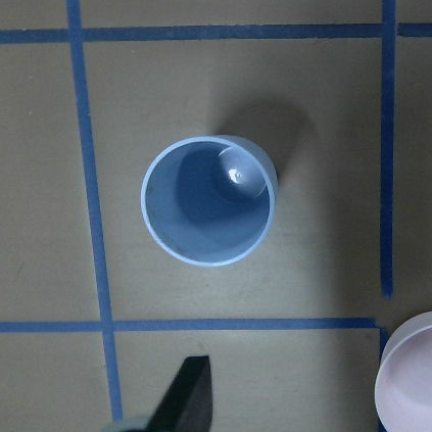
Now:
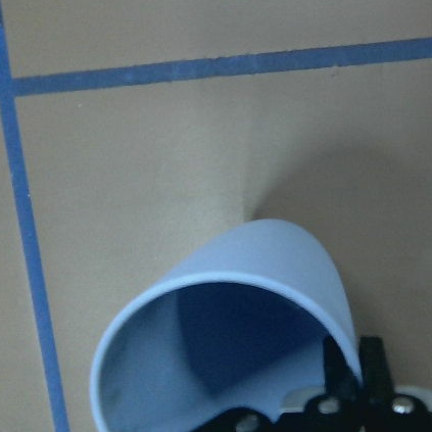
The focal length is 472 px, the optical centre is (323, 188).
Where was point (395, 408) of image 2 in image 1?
on the gripper
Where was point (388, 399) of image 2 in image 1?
on the gripper
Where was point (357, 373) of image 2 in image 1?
on the gripper
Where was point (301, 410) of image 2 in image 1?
on the gripper
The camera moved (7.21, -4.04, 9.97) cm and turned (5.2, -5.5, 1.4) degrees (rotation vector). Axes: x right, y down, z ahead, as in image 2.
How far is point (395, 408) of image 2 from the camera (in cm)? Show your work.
In image 1: it moves with the camera, so can't triangulate
Depth by eye ~ 11.1 cm
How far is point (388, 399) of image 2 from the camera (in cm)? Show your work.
In image 1: it moves with the camera, so can't triangulate
Depth by eye ~ 11.6 cm
